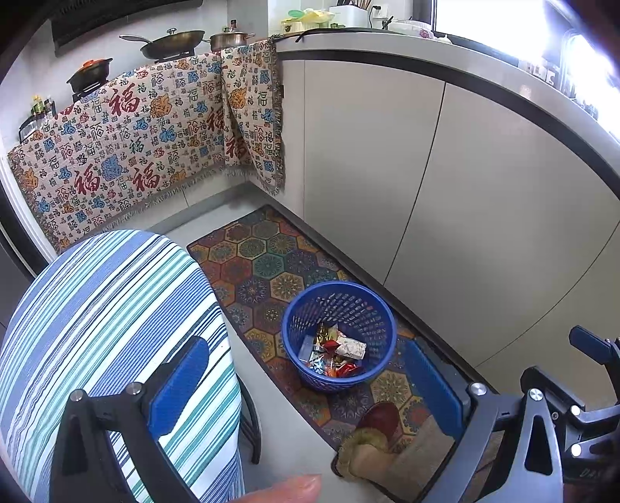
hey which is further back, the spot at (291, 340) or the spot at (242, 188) the spot at (242, 188)
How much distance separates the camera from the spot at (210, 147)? roughly 88.4 cm
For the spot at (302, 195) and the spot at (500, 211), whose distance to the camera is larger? the spot at (302, 195)
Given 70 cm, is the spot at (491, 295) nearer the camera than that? yes
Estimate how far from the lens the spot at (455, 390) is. roughly 6.2 cm
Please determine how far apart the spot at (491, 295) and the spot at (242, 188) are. roughly 117.5 cm
